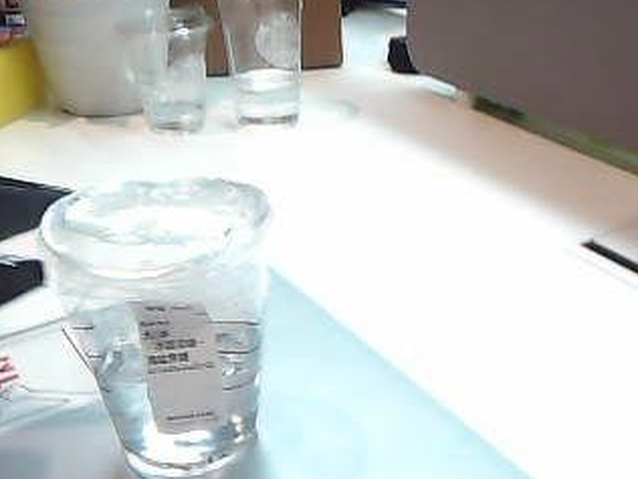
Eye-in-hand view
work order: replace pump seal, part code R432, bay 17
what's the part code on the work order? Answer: the part code is R432.
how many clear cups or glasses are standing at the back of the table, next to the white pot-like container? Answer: there are two clear ones back there.
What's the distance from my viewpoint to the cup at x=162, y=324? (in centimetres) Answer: 38.4 cm
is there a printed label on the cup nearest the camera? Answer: yes, there's a pale label with dark print on it.
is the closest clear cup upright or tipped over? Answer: standing upright
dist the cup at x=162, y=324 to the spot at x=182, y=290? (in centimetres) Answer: 2.0 cm
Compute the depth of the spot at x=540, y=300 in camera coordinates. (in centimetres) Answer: 60.0 cm
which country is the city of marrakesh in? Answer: marrakesh is in morocco.
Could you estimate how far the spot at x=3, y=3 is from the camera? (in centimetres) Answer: 123.6 cm
